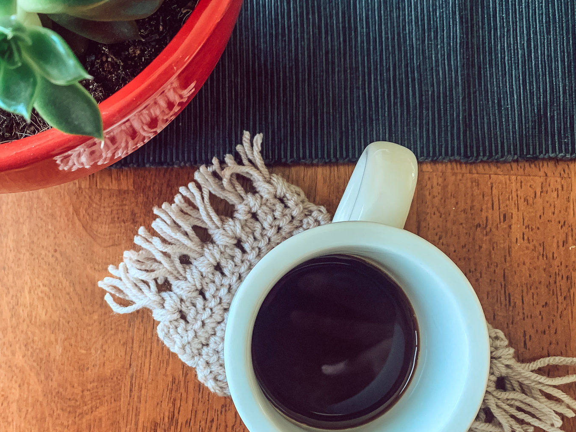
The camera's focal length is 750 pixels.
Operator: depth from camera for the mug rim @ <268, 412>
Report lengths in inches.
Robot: around 10 inches
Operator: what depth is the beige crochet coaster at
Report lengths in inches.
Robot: around 12 inches
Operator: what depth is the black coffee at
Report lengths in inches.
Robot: around 12 inches
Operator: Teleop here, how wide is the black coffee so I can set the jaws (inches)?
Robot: around 3 inches
